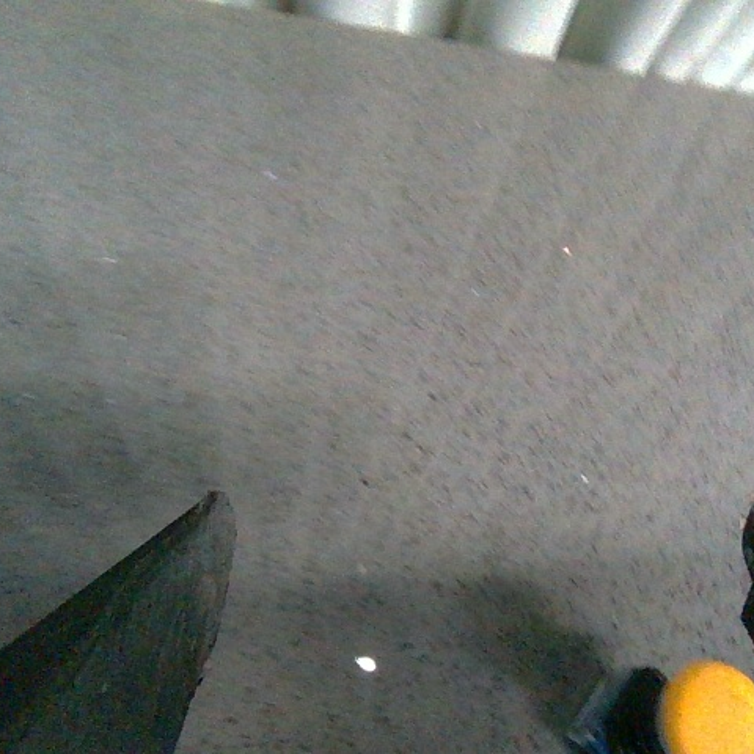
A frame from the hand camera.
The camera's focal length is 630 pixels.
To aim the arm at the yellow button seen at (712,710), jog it 0.08 meters to the right and 0.11 meters down.
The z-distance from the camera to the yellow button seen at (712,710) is 0.18 meters.
